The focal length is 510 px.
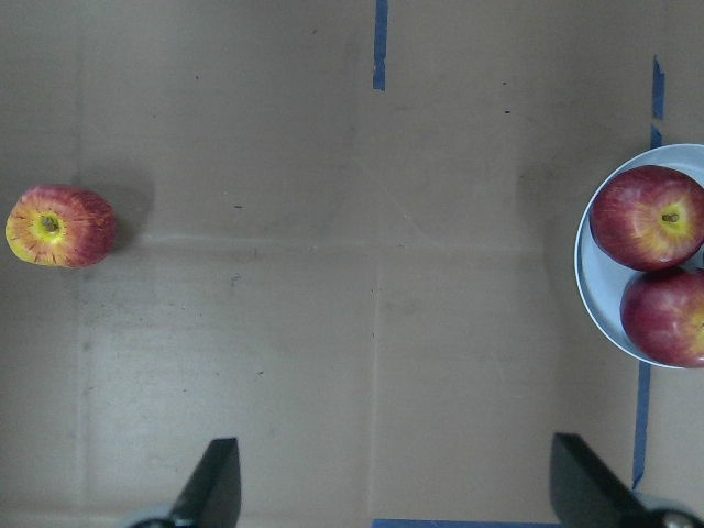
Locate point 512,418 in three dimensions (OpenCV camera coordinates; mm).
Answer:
(132, 136, 436)

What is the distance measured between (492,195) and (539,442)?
8.52 inches

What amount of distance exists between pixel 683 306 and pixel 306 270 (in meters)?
0.287

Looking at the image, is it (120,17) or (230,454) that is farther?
(120,17)

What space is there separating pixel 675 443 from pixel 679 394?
4.4 centimetres

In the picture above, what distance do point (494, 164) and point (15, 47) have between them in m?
0.412

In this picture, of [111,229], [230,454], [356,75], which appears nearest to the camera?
[230,454]

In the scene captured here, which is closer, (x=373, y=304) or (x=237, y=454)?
(x=237, y=454)

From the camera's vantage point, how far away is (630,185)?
1.199 ft

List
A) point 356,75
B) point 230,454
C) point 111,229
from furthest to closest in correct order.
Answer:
point 356,75 > point 111,229 > point 230,454

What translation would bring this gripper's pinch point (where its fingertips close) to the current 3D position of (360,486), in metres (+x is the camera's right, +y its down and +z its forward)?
(-0.009, 0.135, 0.278)

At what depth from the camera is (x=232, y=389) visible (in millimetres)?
433

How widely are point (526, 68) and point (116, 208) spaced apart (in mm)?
363

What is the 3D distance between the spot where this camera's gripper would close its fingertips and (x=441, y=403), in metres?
0.289

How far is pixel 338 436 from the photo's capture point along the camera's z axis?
17.14 inches

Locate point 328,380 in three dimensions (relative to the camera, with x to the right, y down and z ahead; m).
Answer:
(-0.026, 0.102, 0.433)

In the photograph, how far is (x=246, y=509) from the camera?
1.435ft

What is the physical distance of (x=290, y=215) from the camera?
1.403ft

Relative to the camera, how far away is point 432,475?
43.7 cm

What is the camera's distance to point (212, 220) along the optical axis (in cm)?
42.8

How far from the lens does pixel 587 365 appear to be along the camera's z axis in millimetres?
435

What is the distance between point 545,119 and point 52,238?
0.397 meters

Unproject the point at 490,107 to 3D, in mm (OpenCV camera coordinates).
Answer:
(110, -128, 425)

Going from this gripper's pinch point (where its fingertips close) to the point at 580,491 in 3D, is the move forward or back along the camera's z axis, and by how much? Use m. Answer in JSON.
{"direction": "back", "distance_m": 0.034}

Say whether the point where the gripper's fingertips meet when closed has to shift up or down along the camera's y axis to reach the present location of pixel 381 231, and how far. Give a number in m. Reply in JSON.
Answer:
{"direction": "up", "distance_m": 0.085}

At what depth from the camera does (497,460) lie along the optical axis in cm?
43.7

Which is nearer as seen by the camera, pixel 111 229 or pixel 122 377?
pixel 111 229
